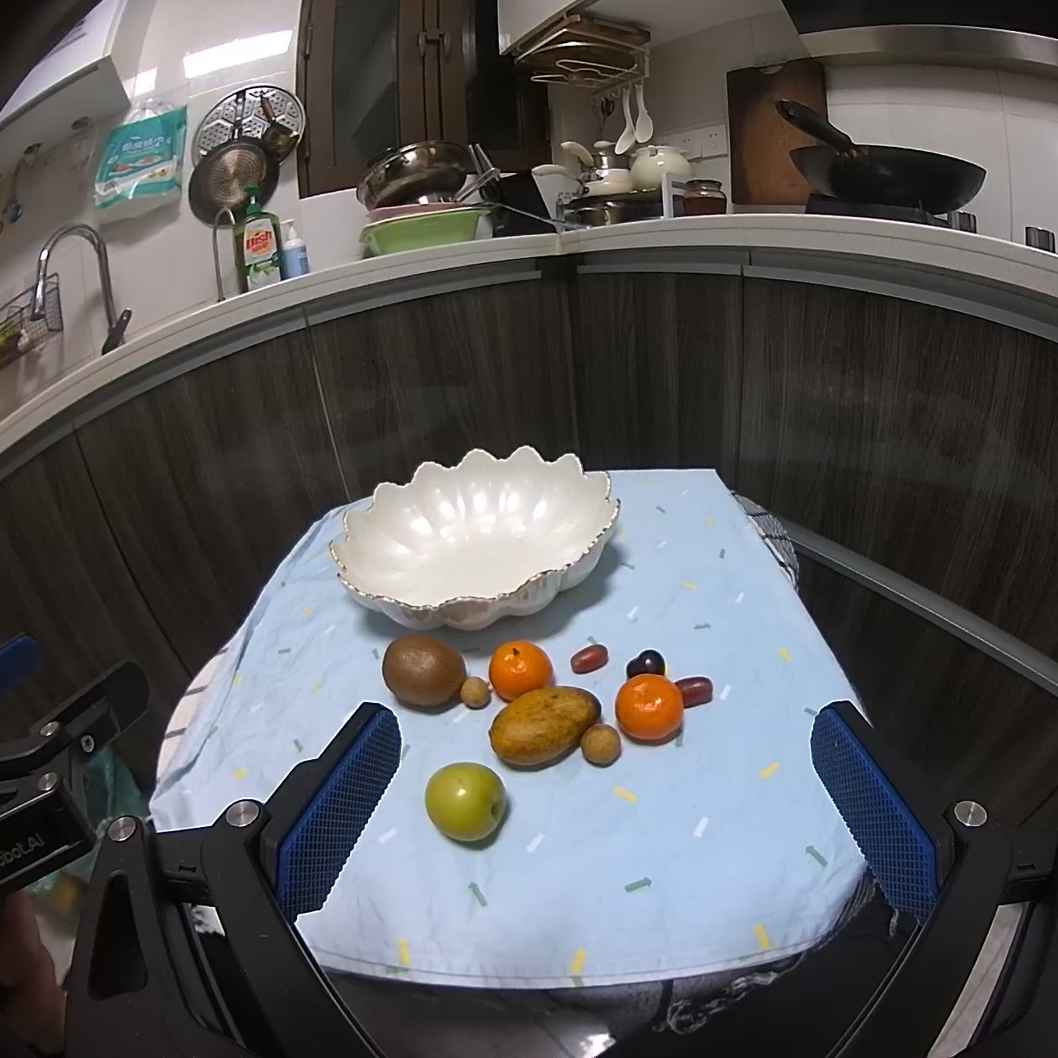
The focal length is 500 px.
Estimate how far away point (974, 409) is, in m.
0.366
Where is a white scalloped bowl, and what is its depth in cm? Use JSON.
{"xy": [464, 547], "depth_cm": 53.3}
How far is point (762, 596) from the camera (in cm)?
43.0
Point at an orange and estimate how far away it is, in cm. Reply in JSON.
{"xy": [649, 702], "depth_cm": 30.9}
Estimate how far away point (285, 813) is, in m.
0.064
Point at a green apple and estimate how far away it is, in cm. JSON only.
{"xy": [464, 794], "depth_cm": 24.7}
